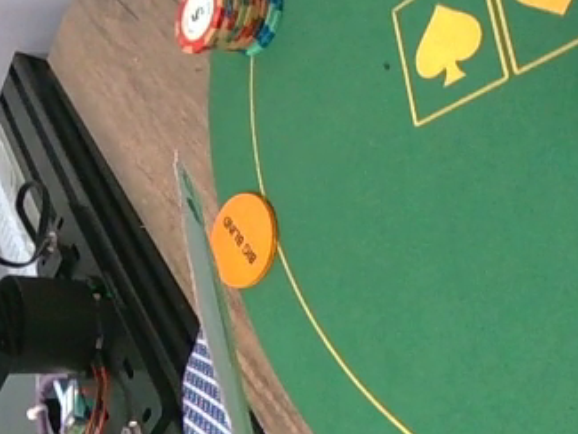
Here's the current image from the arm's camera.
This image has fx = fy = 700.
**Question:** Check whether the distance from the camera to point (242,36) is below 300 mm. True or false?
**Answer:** false

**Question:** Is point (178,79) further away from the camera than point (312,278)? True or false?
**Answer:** true

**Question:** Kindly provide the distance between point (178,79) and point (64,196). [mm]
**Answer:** 146

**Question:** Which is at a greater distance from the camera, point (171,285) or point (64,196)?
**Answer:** point (64,196)

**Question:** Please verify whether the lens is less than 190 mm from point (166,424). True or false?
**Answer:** false

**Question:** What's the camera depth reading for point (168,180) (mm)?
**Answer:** 430

